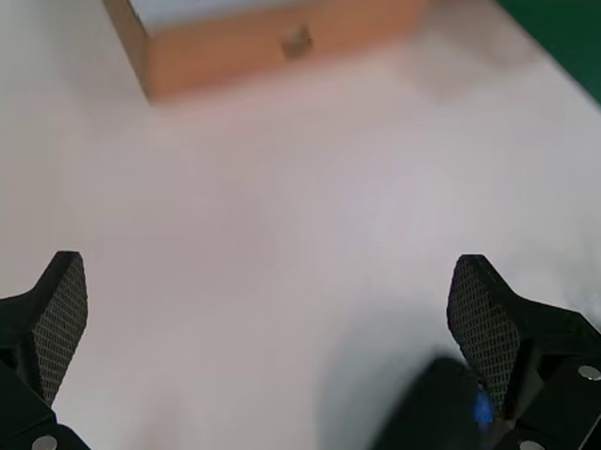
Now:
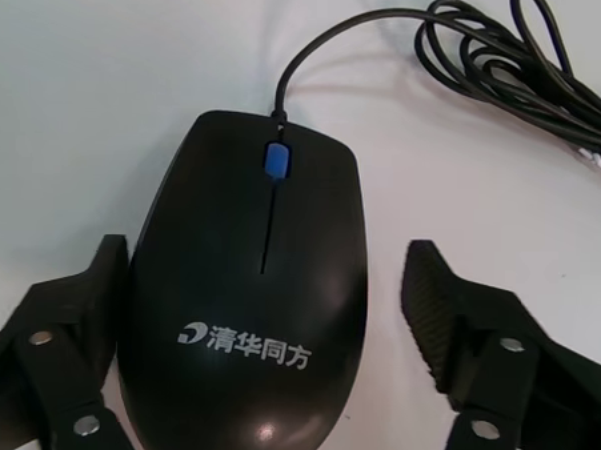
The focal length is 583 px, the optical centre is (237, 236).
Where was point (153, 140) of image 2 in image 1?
[399, 352]
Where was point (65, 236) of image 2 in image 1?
[335, 405]
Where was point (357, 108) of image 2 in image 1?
hidden
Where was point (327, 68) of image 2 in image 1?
hidden
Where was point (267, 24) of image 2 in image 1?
hidden
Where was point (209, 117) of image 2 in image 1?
[448, 360]
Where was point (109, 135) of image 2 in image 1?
[372, 340]
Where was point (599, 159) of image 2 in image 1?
out of view
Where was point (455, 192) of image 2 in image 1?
out of view
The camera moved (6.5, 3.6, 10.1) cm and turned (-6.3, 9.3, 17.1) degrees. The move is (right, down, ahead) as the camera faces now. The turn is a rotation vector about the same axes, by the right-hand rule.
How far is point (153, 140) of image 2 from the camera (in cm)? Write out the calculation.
In image 1: (399, 352)
Lens distortion: small
Without the rotation = (399, 352) rotated by (6.3, -9.3, -17.1) degrees = (317, 248)
Disparity in x = 317 − 153 = 164 px
Pixels from centre = 317 − 237 = 80 px
Depth = (focal length × move right − pixels from centre × move ahead) ÷ disparity = (583 × 6.5 − 80 × 10.1) ÷ 164 = (3789.5 − 808) ÷ 164 = 2981.5 ÷ 164 = 18.2 cm
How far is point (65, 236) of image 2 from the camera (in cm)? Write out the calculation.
In image 1: (335, 405)
Lens distortion: small
Without the rotation = (335, 405) rotated by (6.3, -9.3, -17.1) degrees = (274, 315)
Disparity in x = 274 − 65 = 209 px
Pixels from centre = 274 − 237 = 37 px
Depth = (focal length × move right − pixels from centre × move ahead) ÷ disparity = (583 × 6.5 − 37 × 10.1) ÷ 209 = (3789.5 − 373.7) ÷ 209 = 3415.8 ÷ 209 = 16.3 cm
